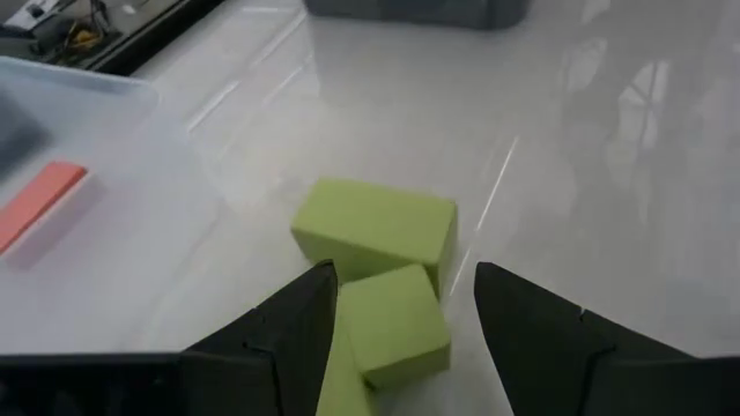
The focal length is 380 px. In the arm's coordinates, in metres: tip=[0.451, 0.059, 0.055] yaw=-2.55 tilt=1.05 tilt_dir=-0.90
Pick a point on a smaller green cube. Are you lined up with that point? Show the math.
Smaller green cube: pixel (393, 324)
Spot straight below the gripper: (410, 301)
Gap right in the picture ~ -0.006 m
Gap up in the picture ~ -0.007 m
Picture right, in the arm's axes = (cos(yaw), sin(yaw)) = (cos(-2.55), sin(-2.55)) = (-0.830, -0.558)
Picture up, in the arm's axes = (-sin(yaw), cos(yaw)) = (0.558, -0.830)
Move = gap right * picture right + gap up * picture up = -0.006 * (-0.830, -0.558) + (-0.007) * (0.558, -0.830) = (0.001, 0.009) m
Goal = tip + move = (0.451, 0.059) + (0.001, 0.009) = (0.452, 0.068) m
Length of the move = sqrt(0.001**2 + 0.009**2) = 0.009 m
Lined up (within 0.02 m)? 0.009 < 0.02, so yes
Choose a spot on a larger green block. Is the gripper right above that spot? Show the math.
Larger green block: pixel (376, 232)
Spot straight below the gripper: (410, 301)
Gap right in the picture ~ -0.011 m
Gap up in the picture ~ 0.027 m
Picture right, in the arm's axes = (cos(yaw), sin(yaw)) = (cos(-2.55), sin(-2.55)) = (-0.830, -0.558)
Picture up, in the arm's axes = (-sin(yaw), cos(yaw)) = (0.558, -0.830)
Move = gap right * picture right + gap up * picture up = -0.011 * (-0.830, -0.558) + 0.027 * (0.558, -0.830) = (0.024, -0.016) m
Goal = tip + move = (0.451, 0.059) + (0.024, -0.016) = (0.475, 0.043) m
Length of the move = sqrt(0.024**2 + (-0.016)**2) = 0.029 m
Lined up (within 0.02 m)? 0.029 >= 0.02, so no
